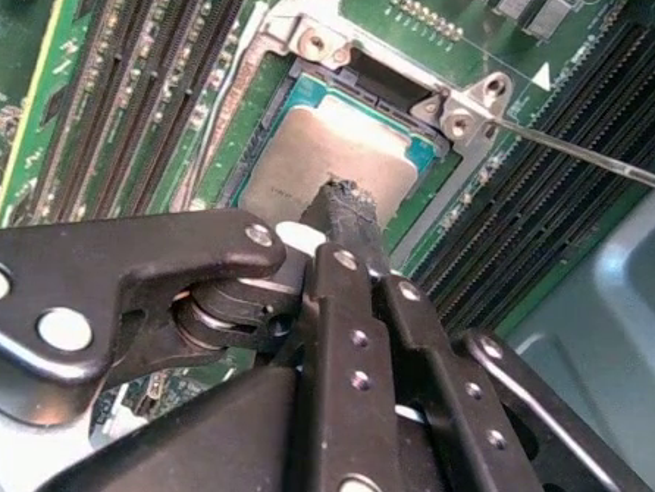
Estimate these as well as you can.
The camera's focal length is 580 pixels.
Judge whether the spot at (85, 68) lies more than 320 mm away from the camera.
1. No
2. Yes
1. No
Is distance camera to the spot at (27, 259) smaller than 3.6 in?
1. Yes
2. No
1. Yes
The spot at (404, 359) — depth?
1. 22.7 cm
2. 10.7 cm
2. 10.7 cm
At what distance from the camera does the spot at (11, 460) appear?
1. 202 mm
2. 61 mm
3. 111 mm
2. 61 mm
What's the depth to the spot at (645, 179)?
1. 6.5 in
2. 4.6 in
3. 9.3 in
2. 4.6 in
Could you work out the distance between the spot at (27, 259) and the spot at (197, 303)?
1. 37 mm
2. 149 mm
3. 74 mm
1. 37 mm
